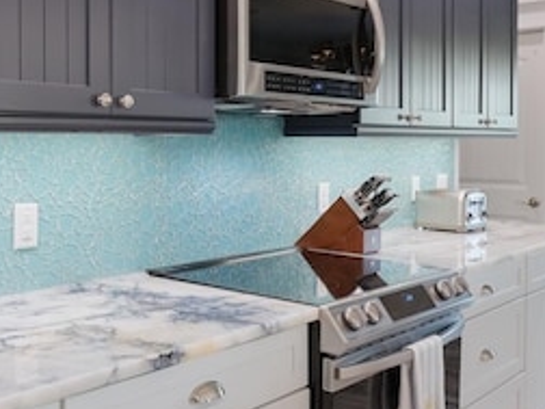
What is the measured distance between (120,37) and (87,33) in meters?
0.11

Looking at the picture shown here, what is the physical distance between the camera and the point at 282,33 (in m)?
2.29

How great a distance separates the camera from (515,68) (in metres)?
4.00

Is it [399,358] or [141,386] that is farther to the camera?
[399,358]

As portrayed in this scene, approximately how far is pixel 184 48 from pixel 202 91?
135 mm

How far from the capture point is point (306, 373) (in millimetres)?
1977

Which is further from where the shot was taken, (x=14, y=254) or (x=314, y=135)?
(x=314, y=135)

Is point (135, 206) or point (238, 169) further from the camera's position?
point (238, 169)

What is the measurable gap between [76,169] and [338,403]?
0.95m

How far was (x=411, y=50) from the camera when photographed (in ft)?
10.1

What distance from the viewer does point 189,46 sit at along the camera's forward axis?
2059 millimetres

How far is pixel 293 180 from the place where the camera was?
9.98ft

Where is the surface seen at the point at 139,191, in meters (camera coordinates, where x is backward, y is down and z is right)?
(-2.34, -0.04, -0.42)

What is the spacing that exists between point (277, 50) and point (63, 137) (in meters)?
0.69

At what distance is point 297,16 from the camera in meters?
2.35

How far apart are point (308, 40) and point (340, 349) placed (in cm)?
98

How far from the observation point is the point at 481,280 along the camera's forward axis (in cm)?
289

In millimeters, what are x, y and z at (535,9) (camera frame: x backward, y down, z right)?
(-5316, -1327, 1750)

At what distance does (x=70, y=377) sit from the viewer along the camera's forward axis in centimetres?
136

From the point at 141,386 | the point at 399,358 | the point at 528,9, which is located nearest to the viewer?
the point at 141,386

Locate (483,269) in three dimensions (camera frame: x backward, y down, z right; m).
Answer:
(-2.89, 0.22, 0.74)

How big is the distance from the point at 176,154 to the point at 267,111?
40 cm

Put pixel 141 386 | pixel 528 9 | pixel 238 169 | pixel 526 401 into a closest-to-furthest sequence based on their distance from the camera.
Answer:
pixel 141 386, pixel 238 169, pixel 526 401, pixel 528 9
